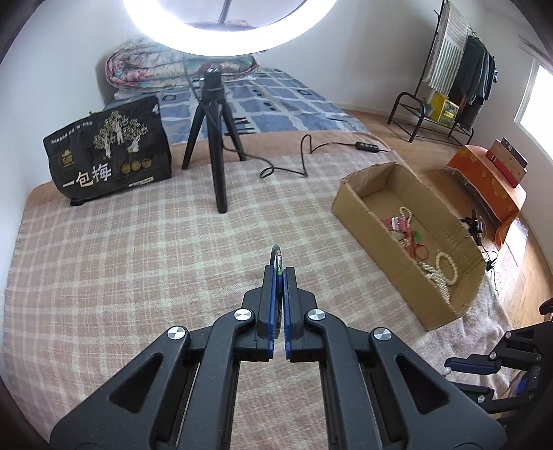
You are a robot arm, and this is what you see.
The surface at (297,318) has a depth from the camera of 8.0 cm.
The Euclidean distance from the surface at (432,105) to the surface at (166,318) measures 235.3 cm.
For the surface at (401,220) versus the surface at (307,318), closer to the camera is the surface at (307,318).
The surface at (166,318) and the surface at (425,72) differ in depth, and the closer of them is the surface at (166,318).
